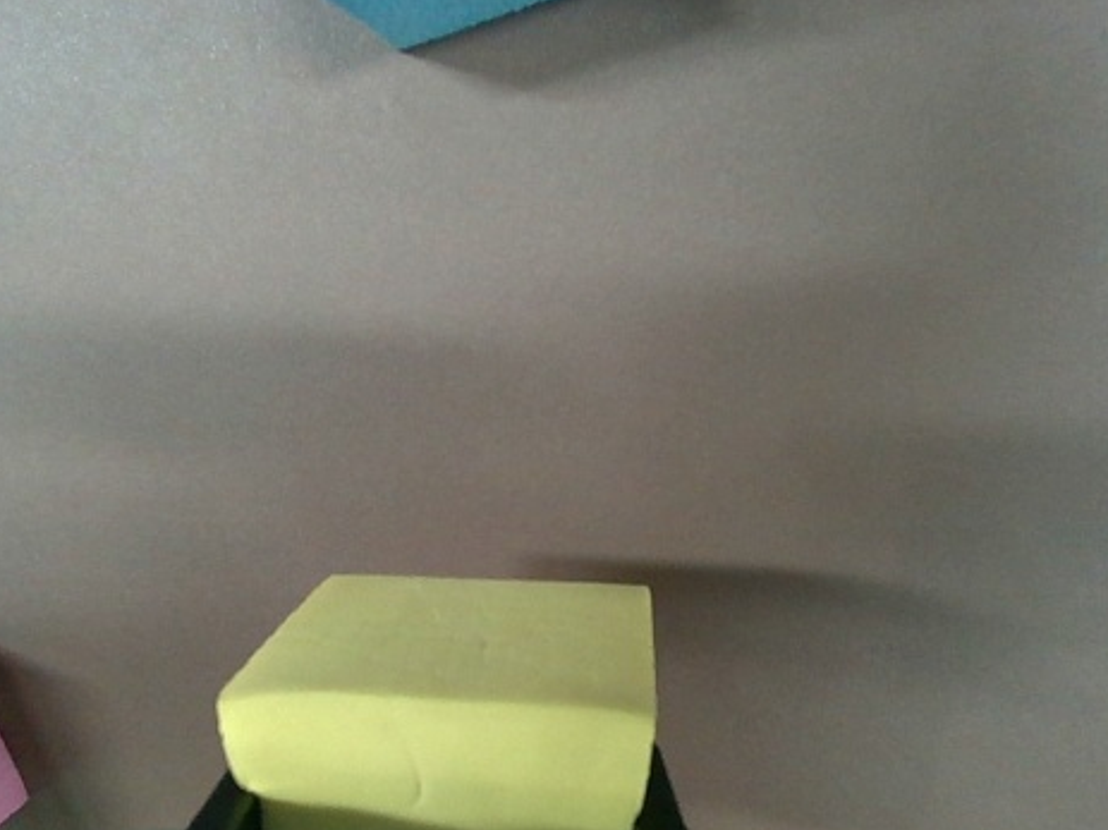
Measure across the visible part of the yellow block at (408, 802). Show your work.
Real size ≈ 5.4 cm
Endpoints: (264, 802), (640, 802)
Size in pixels = 640 - 264 = 376 px
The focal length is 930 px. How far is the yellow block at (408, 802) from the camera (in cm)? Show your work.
Depth = focal length × real size / size in pixels = 930 × 5.4 / 376 = 13.4 cm
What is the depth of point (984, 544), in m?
0.235
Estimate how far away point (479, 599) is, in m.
0.174
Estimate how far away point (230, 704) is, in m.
0.132
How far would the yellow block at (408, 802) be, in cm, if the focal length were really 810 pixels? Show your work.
Depth = focal length × real size / size in pixels = 810 × 5.4 / 376 = 11.6 cm
